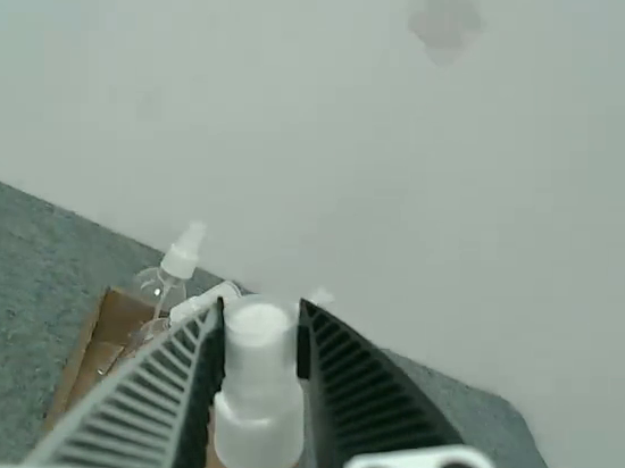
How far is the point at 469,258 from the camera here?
657 millimetres

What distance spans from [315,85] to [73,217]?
0.874 feet

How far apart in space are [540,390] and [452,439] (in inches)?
32.60

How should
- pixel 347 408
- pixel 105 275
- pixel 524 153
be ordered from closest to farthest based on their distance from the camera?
1. pixel 347 408
2. pixel 105 275
3. pixel 524 153

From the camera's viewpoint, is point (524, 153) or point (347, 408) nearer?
point (347, 408)

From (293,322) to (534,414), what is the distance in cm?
80.9

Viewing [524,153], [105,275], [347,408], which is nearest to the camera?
[347,408]

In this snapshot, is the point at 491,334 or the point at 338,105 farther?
the point at 491,334

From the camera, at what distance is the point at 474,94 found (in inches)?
21.38

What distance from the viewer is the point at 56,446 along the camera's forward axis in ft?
0.256

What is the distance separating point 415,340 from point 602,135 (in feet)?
1.137

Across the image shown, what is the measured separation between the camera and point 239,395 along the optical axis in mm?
131

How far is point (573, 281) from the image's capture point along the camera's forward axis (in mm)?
689

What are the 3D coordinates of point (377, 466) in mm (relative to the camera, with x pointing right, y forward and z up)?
(9, 74, -33)

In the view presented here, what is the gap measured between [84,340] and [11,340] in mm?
47

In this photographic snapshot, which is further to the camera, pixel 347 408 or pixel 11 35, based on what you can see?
pixel 11 35

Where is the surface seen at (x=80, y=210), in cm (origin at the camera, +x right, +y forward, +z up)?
(-25.4, 55.5, 2.5)

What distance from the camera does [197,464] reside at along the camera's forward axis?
0.297 feet

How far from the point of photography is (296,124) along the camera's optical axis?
542 mm

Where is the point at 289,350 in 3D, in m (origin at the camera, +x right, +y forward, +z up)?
(-0.006, 0.129, -0.029)

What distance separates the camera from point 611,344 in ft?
2.466

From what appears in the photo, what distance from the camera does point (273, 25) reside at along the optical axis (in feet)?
1.601

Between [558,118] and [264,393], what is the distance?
542 mm
